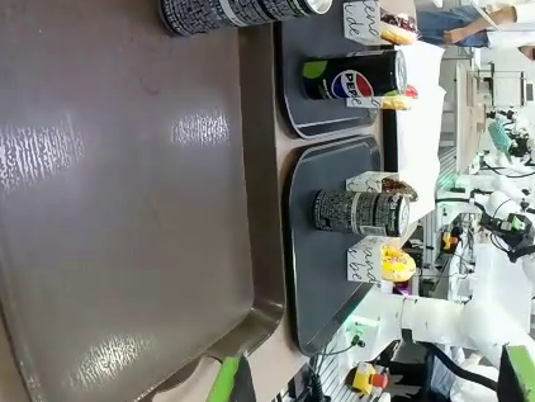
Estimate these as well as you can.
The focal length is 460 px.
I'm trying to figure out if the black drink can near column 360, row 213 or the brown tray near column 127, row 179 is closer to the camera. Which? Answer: The brown tray.
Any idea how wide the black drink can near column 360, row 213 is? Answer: Approximately 5.1 centimeters.
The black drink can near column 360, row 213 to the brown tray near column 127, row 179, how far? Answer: Approximately 31.7 centimeters.
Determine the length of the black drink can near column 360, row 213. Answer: Approximately 12.2 centimeters.
